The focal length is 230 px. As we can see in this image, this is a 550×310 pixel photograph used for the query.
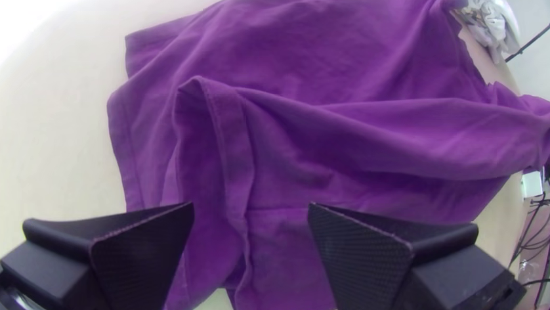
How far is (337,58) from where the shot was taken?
0.544ft

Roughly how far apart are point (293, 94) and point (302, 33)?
0.056 meters

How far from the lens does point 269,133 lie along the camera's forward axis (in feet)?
0.451

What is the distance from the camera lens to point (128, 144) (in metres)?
0.137

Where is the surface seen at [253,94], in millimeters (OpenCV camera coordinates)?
(-13, -37, 135)

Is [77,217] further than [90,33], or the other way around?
[90,33]

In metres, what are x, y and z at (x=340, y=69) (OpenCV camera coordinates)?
(0.053, -0.066, 0.164)

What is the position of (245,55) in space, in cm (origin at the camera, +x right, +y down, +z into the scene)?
(-2.0, -7.1, 15.1)

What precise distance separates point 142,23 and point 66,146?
0.143m

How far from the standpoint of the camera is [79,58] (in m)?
0.154

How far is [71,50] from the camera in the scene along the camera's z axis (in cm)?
15.4

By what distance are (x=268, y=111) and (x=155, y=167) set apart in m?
0.081

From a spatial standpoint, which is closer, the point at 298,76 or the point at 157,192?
the point at 157,192

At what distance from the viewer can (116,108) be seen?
0.134 m

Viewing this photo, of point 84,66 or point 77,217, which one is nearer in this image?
point 77,217

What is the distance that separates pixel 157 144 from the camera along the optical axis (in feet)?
0.440

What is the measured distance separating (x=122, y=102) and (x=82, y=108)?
0.063 m

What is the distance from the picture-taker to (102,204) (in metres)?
0.136

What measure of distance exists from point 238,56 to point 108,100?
0.106 metres

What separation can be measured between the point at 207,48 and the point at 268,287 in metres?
0.168

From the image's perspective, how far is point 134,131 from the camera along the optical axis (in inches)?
5.41
